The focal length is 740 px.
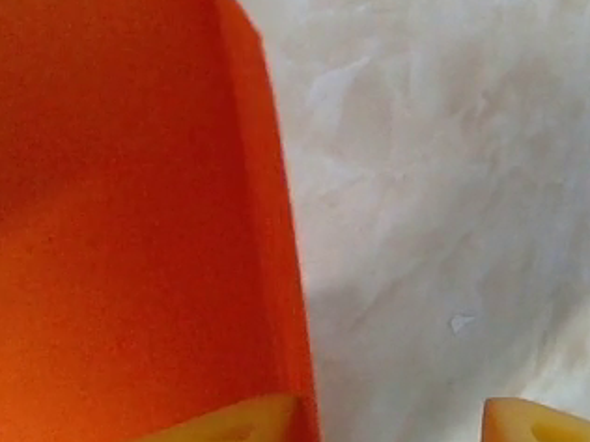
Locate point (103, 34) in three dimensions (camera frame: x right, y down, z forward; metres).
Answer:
(-0.031, -0.031, 0.122)

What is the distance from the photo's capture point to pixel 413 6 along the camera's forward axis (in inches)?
7.23

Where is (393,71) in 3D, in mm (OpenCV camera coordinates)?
(25, -38, 184)

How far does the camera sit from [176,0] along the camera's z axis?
131 mm

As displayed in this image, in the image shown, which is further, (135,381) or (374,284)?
(374,284)

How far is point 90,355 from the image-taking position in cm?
13.3

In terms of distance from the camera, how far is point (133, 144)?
0.427 ft

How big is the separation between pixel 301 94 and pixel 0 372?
0.263ft

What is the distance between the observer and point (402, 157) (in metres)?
0.194

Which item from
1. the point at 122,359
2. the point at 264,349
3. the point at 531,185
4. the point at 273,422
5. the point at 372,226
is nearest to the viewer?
the point at 273,422

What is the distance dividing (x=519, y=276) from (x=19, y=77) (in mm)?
200

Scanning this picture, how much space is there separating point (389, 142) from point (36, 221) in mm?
96

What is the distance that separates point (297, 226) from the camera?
0.560 ft

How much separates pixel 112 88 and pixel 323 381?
99 mm

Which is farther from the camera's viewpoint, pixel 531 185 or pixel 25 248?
pixel 531 185

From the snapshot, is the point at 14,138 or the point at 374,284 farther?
the point at 374,284

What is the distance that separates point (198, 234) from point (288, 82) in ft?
0.127

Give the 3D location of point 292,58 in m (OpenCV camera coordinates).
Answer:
(0.000, -0.035, 0.157)

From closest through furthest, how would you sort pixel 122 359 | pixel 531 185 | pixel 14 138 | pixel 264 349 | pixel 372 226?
1. pixel 14 138
2. pixel 122 359
3. pixel 264 349
4. pixel 372 226
5. pixel 531 185

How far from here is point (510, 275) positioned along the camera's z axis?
0.258 metres

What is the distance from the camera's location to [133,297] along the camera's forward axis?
137 millimetres

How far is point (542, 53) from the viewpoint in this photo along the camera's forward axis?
0.794 feet

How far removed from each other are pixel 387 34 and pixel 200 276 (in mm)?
77
